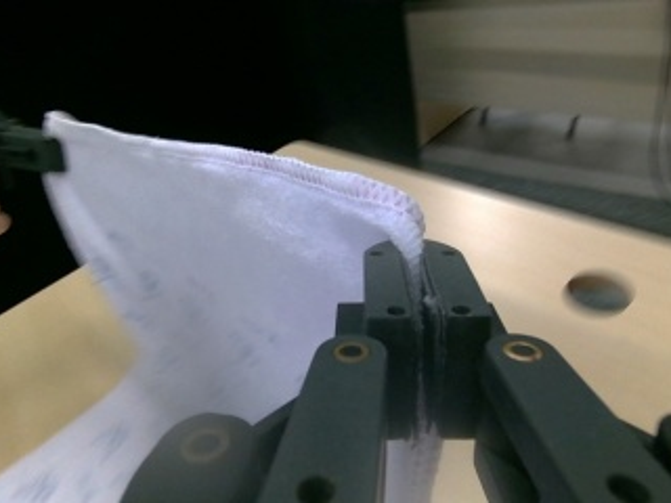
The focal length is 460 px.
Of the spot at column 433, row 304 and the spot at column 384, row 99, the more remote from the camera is the spot at column 384, row 99.
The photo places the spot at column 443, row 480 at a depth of eleven inches.
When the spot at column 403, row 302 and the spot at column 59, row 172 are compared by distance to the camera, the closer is the spot at column 403, row 302.
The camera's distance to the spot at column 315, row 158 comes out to twenty-seven inches.
